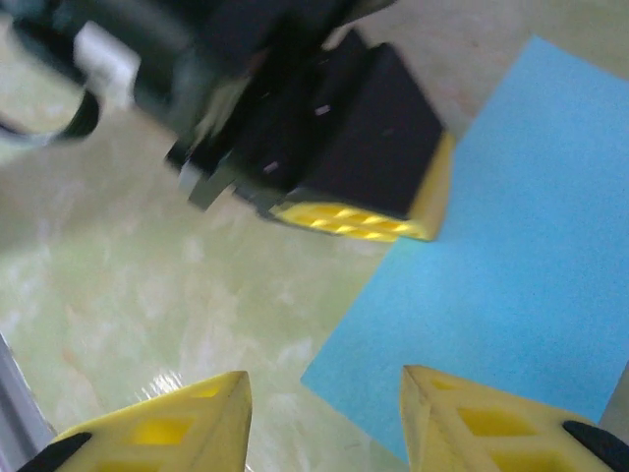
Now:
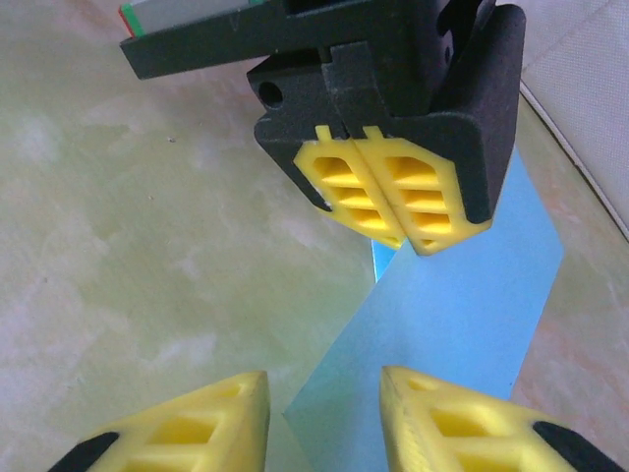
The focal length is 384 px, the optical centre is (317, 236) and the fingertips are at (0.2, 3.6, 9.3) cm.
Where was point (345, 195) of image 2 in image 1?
[335, 227]
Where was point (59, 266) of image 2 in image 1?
[217, 316]
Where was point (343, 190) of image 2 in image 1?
[329, 226]
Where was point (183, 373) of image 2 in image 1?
[295, 366]
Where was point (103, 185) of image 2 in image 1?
[229, 261]
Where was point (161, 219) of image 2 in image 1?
[263, 271]
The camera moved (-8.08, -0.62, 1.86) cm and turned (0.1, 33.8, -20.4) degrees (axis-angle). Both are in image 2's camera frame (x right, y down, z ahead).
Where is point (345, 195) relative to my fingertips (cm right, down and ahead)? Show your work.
In image 1: (335, 227)
Lens distortion: small
Without the rotation = (335, 227) rotated by (-0.1, -33.8, 20.4) degrees = (94, 189)
Disparity in x = 94 - 345 = -251 px
Pixels from centre = 94 - 317 = -223 px
Depth = (focal length * move right - pixels from centre * move ahead) / disparity = (384 * (-8.08) - (-223) * 1.86) / (-251) = (-3102.72 - (-414.78)) / (-251) = -2687.94 / (-251) = 10.7 cm
Right of the camera = (x - centre x) * depth / focal length = (345 - 317) * 10.7 / 384 = 0.8 cm
Down from the camera = (y - centre y) * depth / focal length = (195 - 236) * 10.7 / 384 = -1.1 cm
Offset = (right, down, depth) - fingertips = (0.8, -1.1, 10.7) - (0.2, 3.6, 9.3) = (0.6, -4.7, 1.4) cm
Between the fingers? no
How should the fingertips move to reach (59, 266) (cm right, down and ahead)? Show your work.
In image 1: (217, 316)
Lens distortion: small
Without the rotation = (217, 316) rotated by (-0.1, -33.8, 20.4) degrees = (-150, 242)
Disparity in x = -150 - 59 = -209 px
Pixels from centre = -150 - 317 = -467 px
Depth = (focal length * move right - pixels from centre * move ahead) / disparity = (384 * (-8.08) - (-467) * 1.86) / (-209) = (-3102.72 - (-868.62)) / (-209) = -2234.1 / (-209) = 10.7 cm
Right of the camera = (x - centre x) * depth / focal length = (59 - 317) * 10.7 / 384 = -7.2 cm
Down from the camera = (y - centre y) * depth / focal length = (266 - 236) * 10.7 / 384 = 0.8 cm
Offset = (right, down, depth) - fingertips = (-7.2, 0.8, 10.7) - (0.2, 3.6, 9.3) = (-7.4, -2.8, 1.4) cm
Between the fingers? no
